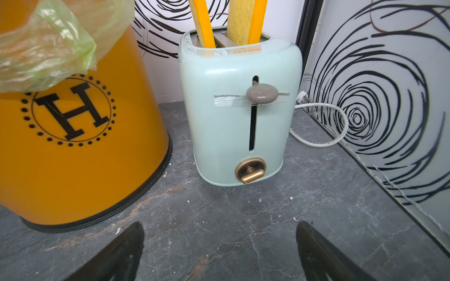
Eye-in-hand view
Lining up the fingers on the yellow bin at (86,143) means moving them fourteen centimetres left and one centimetre up.
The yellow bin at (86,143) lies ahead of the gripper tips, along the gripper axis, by eight centimetres.
